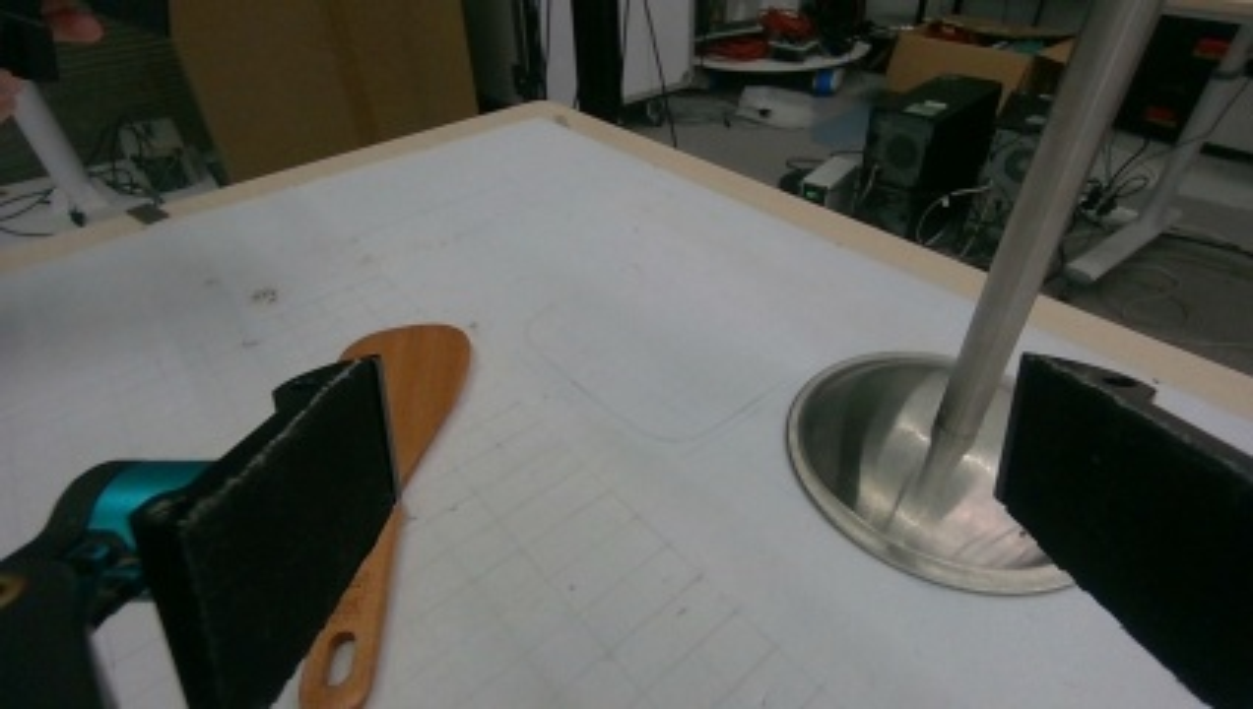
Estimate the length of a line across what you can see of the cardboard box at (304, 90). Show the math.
True size ≈ 72.0 cm
Edges: (193, 90), (474, 90)
Apparent size = 474 - 193 = 281 px
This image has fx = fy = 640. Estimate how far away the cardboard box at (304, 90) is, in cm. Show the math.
Distance from the camera = focal length × true size / apparent size = 640 × 72.0 / 281 = 164.0 cm
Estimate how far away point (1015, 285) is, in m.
0.238
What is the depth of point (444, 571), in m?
0.264
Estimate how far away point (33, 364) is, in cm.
38.3
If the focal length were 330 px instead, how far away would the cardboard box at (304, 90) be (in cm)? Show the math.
Distance from the camera = focal length × true size / apparent size = 330 × 72.0 / 281 = 84.6 cm
